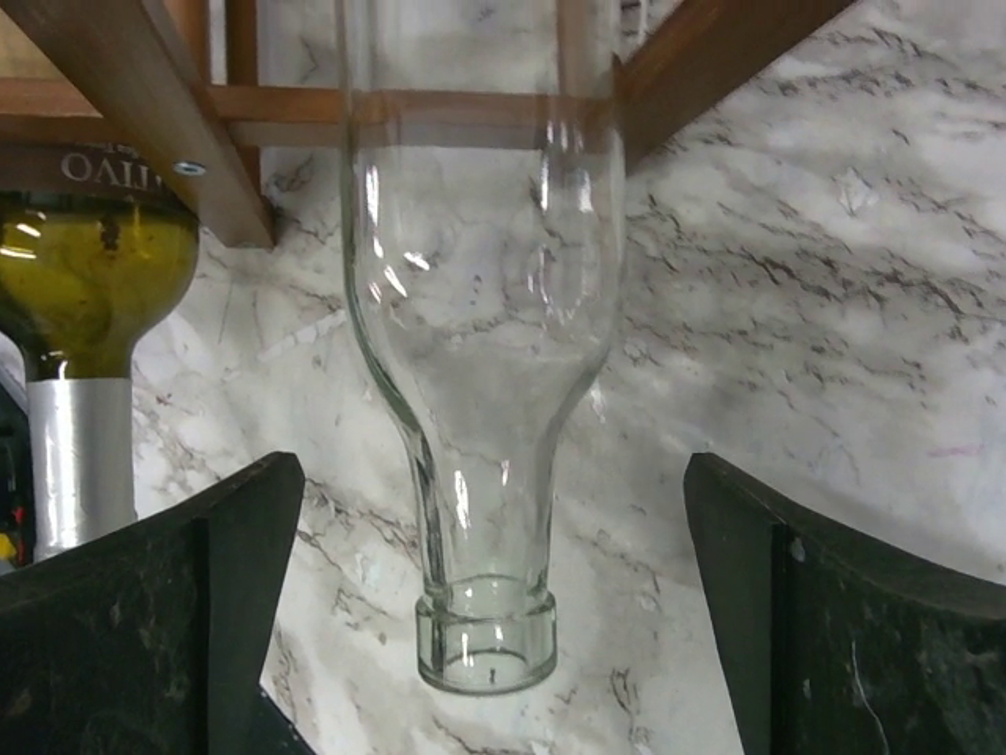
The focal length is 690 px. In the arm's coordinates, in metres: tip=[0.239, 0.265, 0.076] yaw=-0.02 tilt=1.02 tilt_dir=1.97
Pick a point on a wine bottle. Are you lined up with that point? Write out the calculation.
Wine bottle: pixel (58, 224)
Spot straight below the gripper: (495, 468)
Offset right in the picture: about -0.130 m
Offset up in the picture: about 0.066 m
Picture right, in the arm's axes = (cos(yaw), sin(yaw)) = (cos(-0.02), sin(-0.02)) = (1.000, -0.020)
Picture up, in the arm's axes = (-sin(yaw), cos(yaw)) = (0.020, 1.000)
Move = offset right * picture right + offset up * picture up = -0.130 * (1.000, -0.020) + 0.066 * (0.020, 1.000) = (-0.129, 0.069) m
Target = tip + move = (0.239, 0.265) + (-0.129, 0.069) = (0.110, 0.334) m
Distance to move = sqrt((-0.129)^2 + 0.069^2) = 0.146 m
Lined up (within 0.02 m)? 0.146 >= 0.02, so no
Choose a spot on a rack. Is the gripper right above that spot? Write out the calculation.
Rack: pixel (189, 121)
Spot straight below the gripper: (495, 468)
Offset right in the picture: about -0.048 m
Offset up in the picture: about 0.074 m
Picture right, in the arm's axes = (cos(yaw), sin(yaw)) = (cos(-0.02), sin(-0.02)) = (1.000, -0.020)
Picture up, in the arm's axes = (-sin(yaw), cos(yaw)) = (0.020, 1.000)
Move = offset right * picture right + offset up * picture up = -0.048 * (1.000, -0.020) + 0.074 * (0.020, 1.000) = (-0.047, 0.075) m
Target = tip + move = (0.239, 0.265) + (-0.047, 0.075) = (0.192, 0.340) m
Distance to move = sqrt((-0.047)^2 + 0.075^2) = 0.089 m
Lined up (within 0.02 m)? 0.089 >= 0.02, so no
